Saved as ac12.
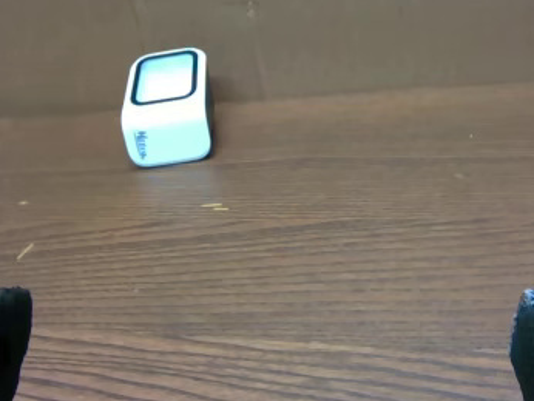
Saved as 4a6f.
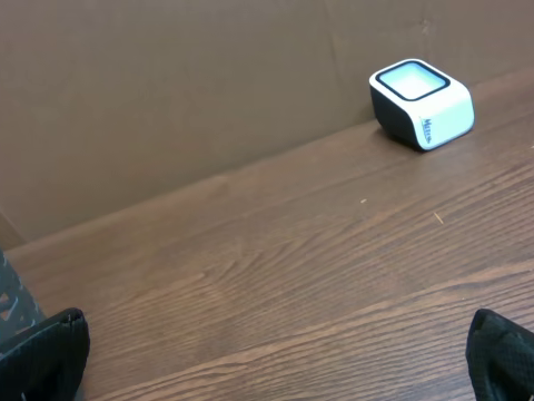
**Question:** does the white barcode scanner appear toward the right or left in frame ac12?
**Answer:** left

